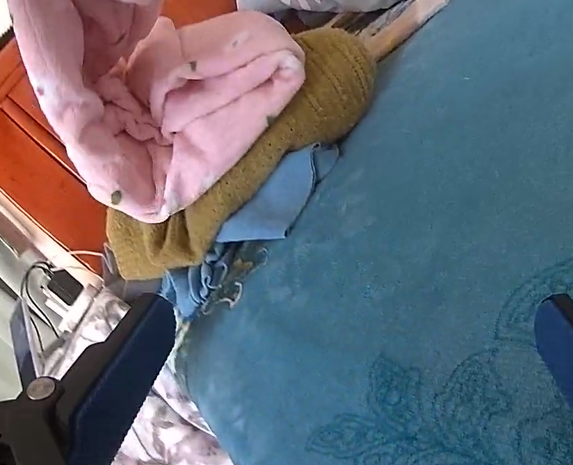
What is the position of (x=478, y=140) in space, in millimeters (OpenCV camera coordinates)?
(113, -53, 229)

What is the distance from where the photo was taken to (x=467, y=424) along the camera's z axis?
0.127m

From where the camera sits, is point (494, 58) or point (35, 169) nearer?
point (494, 58)

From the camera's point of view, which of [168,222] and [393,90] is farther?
[168,222]

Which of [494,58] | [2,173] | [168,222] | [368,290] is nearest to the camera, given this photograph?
[368,290]

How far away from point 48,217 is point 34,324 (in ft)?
1.126

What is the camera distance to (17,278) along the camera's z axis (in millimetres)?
871

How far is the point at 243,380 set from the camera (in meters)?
0.285

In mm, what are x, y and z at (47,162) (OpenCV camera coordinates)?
(-530, -130, 817)

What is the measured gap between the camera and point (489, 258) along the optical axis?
0.168m

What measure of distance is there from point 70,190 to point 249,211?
0.598m

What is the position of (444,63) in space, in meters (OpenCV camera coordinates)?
(0.143, -0.153, 0.346)

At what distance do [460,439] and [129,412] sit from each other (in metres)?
0.105

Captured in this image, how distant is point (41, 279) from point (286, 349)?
721 millimetres

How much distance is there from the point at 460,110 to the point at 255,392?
0.773 ft

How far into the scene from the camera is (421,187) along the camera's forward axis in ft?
0.822

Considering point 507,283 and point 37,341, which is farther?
point 37,341

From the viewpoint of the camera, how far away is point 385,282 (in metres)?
0.222

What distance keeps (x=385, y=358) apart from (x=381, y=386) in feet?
0.048

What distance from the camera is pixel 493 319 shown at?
0.480ft

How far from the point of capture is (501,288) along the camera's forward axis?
0.152m

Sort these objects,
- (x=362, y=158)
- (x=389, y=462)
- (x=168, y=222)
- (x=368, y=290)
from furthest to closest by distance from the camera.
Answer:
(x=168, y=222), (x=362, y=158), (x=368, y=290), (x=389, y=462)

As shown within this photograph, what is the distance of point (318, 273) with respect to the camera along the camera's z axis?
29.0 cm
